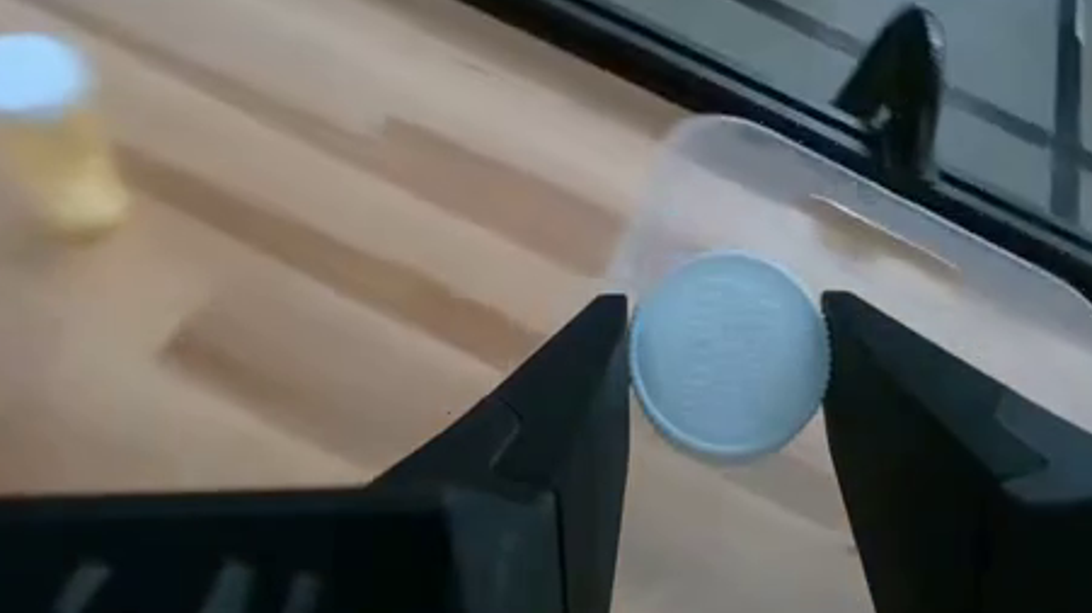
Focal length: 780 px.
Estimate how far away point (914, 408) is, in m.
0.072
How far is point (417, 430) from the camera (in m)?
0.226
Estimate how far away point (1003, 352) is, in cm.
30.9
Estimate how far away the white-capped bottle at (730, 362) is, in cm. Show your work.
True size ≈ 2.6 cm
Endpoints: (730, 250), (730, 461)
Apparent size = 461 - 250 = 211 px
Depth = focal length · true size / apparent size = 780 · 2.6 / 211 = 9.6 cm
